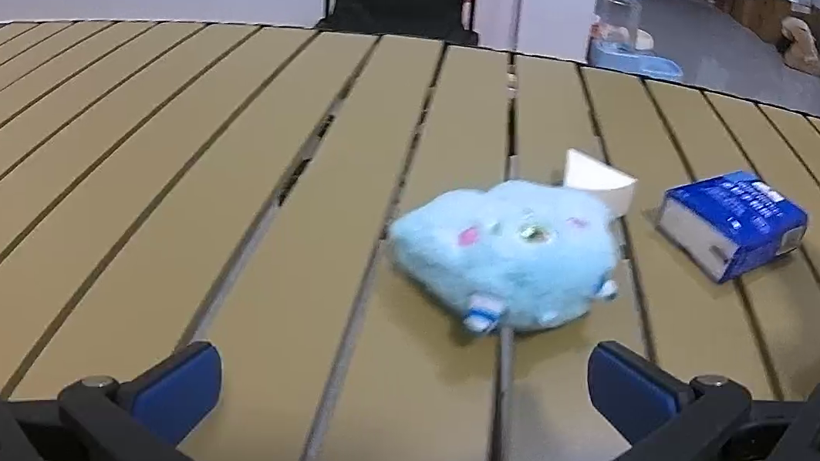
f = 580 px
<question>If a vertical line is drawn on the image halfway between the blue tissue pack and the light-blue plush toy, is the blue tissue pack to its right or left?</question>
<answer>right</answer>
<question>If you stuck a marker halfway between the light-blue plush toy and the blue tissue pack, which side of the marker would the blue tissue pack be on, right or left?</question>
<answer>right</answer>
